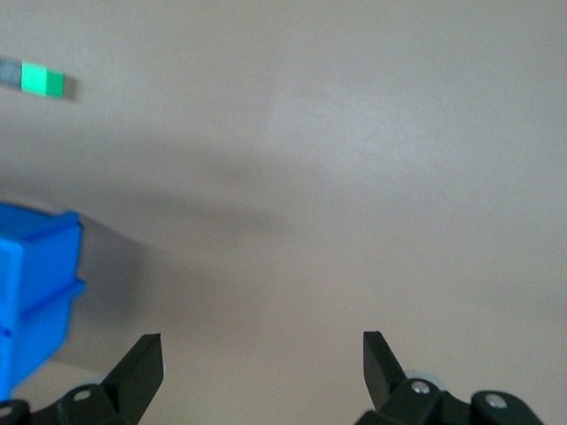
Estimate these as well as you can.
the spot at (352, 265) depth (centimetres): 54.5
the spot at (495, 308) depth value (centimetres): 54.6
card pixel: Not in frame.
